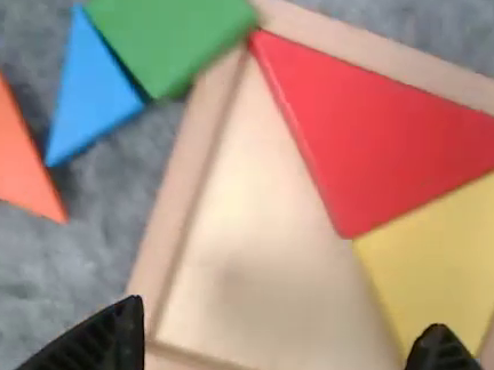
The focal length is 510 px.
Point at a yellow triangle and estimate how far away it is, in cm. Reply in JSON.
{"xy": [437, 264], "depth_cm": 16.6}
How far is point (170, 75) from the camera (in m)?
0.15
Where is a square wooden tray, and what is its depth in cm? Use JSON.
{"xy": [267, 330], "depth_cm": 16.8}
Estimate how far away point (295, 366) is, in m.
0.17
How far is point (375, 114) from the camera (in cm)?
15.6
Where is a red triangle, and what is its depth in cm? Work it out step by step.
Location: (387, 145)
Edges: (340, 233), (396, 83)
Span in pixels = sqrt((396 - 340)^2 + (233 - 83)^2) = 160 px
Real span ≈ 4.8 cm
Distance from the camera = focal length * real span / span in pixels = 510 * 4.8 / 160 = 15.3 cm
